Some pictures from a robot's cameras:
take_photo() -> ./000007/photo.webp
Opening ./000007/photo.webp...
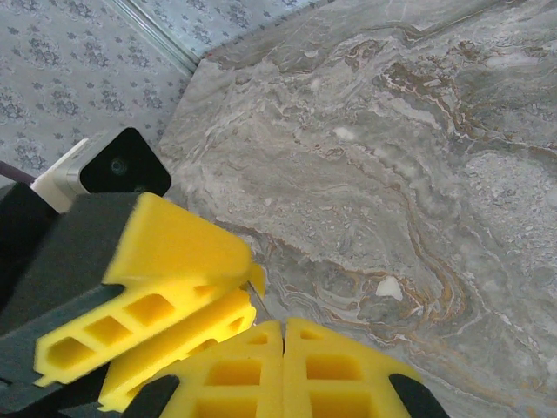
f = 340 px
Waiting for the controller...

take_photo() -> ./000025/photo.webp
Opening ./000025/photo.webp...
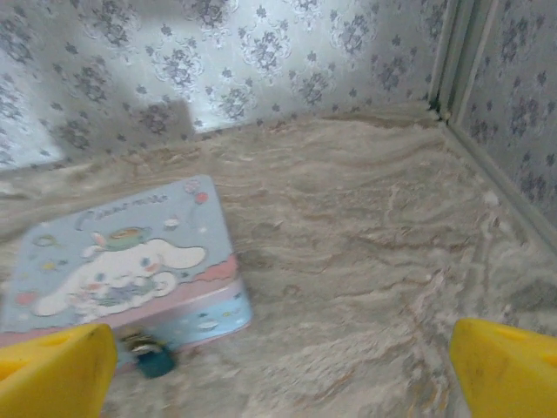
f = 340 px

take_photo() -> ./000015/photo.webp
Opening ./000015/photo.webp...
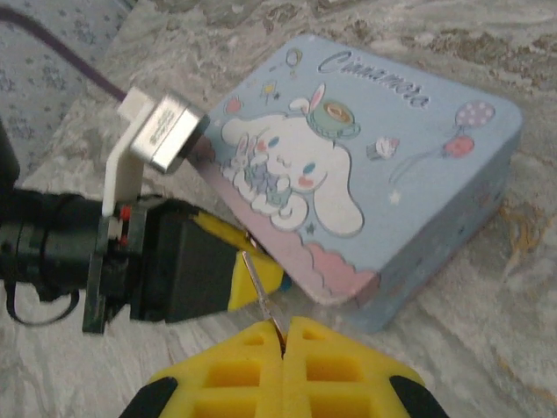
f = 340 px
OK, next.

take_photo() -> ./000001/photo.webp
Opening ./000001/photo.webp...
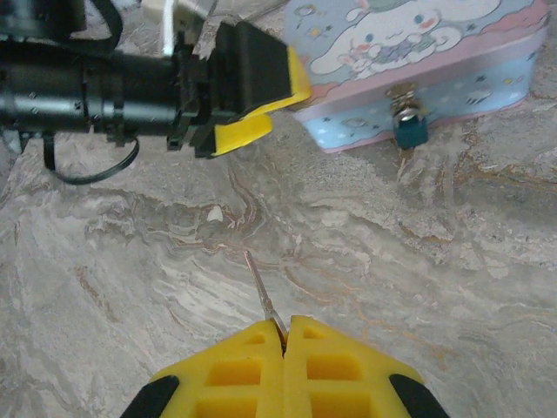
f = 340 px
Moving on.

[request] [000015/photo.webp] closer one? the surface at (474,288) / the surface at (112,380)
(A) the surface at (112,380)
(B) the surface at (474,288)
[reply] B
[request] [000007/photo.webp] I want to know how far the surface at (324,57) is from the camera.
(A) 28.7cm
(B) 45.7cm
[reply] B
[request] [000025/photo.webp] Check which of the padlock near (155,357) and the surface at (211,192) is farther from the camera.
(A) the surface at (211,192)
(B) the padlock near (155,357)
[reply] A
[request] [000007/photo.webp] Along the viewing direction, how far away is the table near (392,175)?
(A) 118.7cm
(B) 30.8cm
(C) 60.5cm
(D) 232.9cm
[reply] B
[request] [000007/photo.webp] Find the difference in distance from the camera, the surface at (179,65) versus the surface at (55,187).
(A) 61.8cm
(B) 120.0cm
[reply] A
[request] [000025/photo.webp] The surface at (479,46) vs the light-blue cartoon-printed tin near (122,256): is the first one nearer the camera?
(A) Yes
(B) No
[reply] B
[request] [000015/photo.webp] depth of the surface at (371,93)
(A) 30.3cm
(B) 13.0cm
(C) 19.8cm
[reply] C
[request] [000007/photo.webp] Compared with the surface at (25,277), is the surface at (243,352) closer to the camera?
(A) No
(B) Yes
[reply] B
